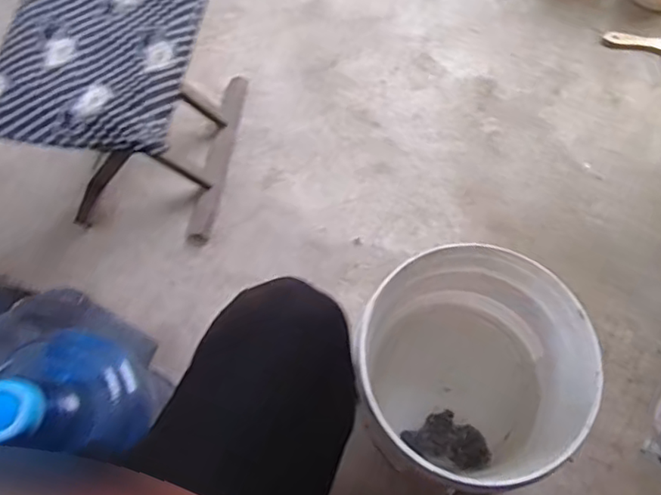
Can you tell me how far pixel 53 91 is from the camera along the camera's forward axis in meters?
0.719

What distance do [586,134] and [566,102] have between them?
0.233 ft

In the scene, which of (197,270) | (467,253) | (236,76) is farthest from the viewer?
(236,76)

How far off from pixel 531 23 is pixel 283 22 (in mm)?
478

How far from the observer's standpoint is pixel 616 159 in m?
1.005

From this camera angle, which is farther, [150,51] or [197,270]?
[197,270]

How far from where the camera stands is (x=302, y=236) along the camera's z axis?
0.994 m

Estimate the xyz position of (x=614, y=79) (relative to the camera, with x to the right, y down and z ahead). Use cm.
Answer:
(51.0, -30.2, 105.4)

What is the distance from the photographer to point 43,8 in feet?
2.474

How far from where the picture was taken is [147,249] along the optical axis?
0.979 metres

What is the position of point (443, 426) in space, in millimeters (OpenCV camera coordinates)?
(151, 237, 818)

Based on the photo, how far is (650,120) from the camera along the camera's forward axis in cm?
102.3

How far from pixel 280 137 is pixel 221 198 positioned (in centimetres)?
15.6

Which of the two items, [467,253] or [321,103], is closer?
[467,253]

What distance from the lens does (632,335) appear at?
2.980 feet

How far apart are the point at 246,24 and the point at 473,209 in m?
0.559

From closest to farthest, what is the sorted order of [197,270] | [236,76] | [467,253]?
[467,253] → [197,270] → [236,76]

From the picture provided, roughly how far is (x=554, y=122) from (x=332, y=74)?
1.340 ft

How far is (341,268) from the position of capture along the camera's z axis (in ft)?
3.178

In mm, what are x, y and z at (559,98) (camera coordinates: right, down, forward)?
(408, -266, 1051)

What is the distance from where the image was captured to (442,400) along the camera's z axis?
879mm

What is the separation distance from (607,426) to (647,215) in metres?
0.353

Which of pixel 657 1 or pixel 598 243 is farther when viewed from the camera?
pixel 657 1
